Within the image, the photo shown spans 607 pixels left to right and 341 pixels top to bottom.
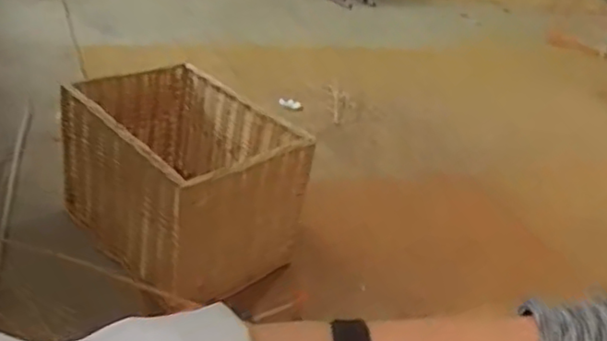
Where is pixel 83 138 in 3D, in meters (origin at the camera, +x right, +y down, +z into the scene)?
(-0.469, -0.068, 1.367)

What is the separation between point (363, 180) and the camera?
2113 millimetres

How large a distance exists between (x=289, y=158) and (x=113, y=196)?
381mm

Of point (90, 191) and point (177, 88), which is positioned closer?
point (90, 191)

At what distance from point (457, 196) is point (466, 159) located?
132 millimetres

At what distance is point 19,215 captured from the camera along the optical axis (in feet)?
5.01

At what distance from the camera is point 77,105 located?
4.380 ft

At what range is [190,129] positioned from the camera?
1623mm

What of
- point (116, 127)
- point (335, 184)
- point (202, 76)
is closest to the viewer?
point (116, 127)

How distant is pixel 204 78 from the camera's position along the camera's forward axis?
1.57 m

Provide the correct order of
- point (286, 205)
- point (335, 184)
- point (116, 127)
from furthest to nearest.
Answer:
point (335, 184) > point (286, 205) > point (116, 127)

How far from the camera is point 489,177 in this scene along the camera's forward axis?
84.02 inches

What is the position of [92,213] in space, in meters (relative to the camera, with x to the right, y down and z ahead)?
(-0.480, 0.098, 1.461)

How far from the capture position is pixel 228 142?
1.54 metres

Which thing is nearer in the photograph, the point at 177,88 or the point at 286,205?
the point at 286,205

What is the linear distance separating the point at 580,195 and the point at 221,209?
1.36 m

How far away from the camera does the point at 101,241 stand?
1.45m

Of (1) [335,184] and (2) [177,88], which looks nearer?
(2) [177,88]

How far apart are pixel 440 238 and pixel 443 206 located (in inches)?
4.04

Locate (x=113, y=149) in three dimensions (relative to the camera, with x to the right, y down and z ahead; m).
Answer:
(-0.384, -0.042, 1.294)

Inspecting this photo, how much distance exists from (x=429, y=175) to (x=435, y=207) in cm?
11.3

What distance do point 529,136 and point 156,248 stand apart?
1.39 metres

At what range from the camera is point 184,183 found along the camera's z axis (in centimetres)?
116.9
